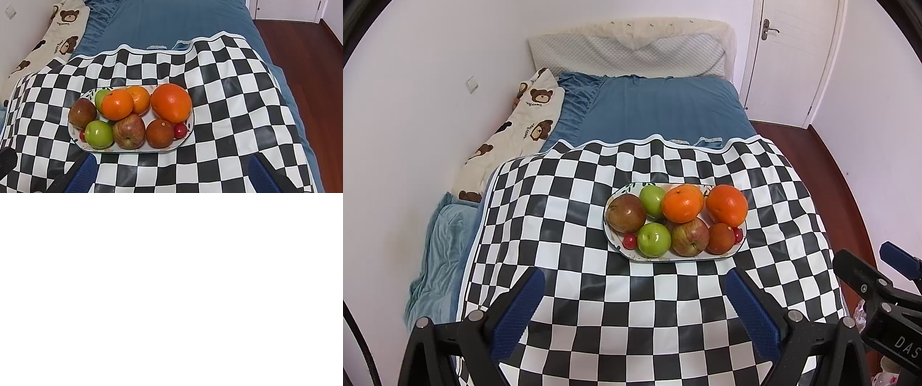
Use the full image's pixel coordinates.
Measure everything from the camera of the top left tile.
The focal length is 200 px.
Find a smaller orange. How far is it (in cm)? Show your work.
Position in the image: (140, 99)
Endpoints: (134, 86), (144, 113)
Span in pixels = √((144 − 134)² + (113 − 86)²) = 29 px
True span ≈ 6.0 cm
Depth = focal length × true span ÷ span in pixels = 200 × 6.0 ÷ 29 = 41.4 cm
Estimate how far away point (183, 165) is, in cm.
35.7
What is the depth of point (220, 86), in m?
0.42
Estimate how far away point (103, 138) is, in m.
0.36
